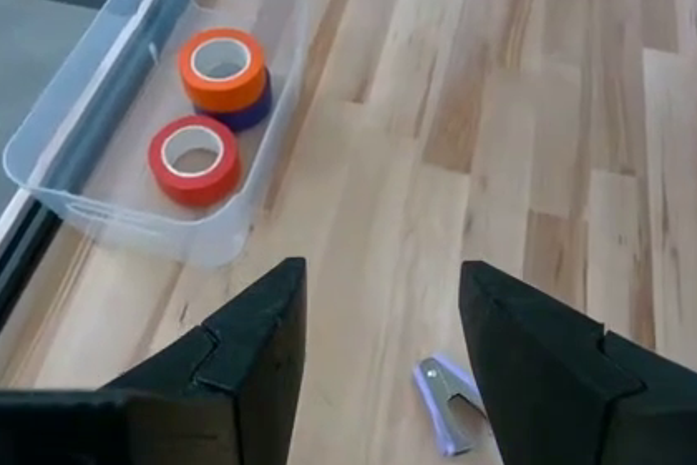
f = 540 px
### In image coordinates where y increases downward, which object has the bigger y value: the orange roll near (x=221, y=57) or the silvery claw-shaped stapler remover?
the silvery claw-shaped stapler remover

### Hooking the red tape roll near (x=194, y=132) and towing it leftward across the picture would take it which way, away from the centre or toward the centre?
away from the centre

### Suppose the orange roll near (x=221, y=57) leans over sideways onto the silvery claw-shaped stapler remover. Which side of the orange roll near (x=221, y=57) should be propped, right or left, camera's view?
right

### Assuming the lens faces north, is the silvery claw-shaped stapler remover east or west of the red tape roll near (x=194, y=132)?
east

